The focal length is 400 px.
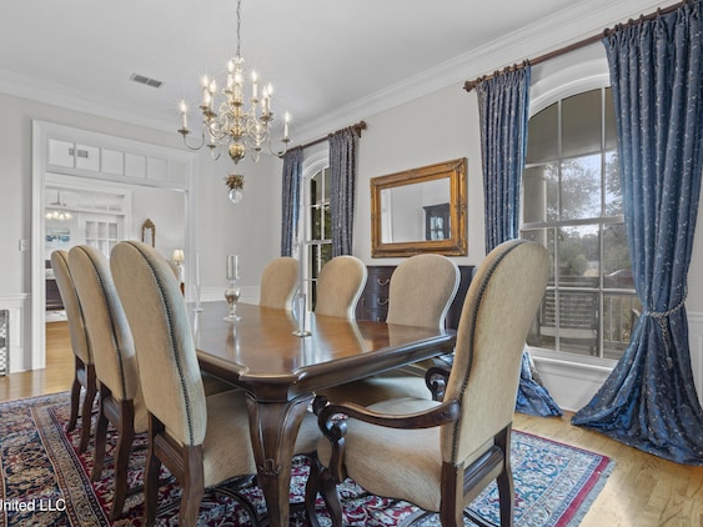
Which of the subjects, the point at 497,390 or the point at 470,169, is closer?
the point at 497,390

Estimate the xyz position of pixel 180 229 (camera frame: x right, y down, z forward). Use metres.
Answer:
(-3.87, -0.78, 9.17)

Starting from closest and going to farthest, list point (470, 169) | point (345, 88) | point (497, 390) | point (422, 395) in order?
point (497, 390) < point (422, 395) < point (470, 169) < point (345, 88)

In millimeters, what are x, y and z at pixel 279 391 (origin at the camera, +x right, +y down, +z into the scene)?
(-210, 371, 1171)

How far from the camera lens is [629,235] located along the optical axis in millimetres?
2498

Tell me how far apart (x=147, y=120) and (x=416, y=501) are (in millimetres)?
5020

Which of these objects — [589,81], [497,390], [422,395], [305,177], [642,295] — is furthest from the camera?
[305,177]

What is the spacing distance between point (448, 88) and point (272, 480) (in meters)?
3.50

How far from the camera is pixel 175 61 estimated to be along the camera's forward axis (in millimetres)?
3548

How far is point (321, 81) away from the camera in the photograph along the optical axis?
13.0 feet

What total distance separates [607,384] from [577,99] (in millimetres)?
2076

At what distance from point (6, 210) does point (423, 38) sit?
4.16 m

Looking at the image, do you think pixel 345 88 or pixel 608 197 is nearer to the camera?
pixel 608 197

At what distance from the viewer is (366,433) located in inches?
50.3

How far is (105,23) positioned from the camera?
118 inches

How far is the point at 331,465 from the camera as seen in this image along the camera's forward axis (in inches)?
49.6

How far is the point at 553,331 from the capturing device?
3.10 meters

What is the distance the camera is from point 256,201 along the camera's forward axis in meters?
5.75

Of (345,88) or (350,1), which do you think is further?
(345,88)

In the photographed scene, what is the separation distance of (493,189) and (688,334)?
1.55m

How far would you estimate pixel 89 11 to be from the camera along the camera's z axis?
2.87 m

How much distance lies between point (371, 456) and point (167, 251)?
29.2ft

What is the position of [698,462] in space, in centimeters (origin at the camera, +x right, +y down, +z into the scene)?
(180, 103, 207)
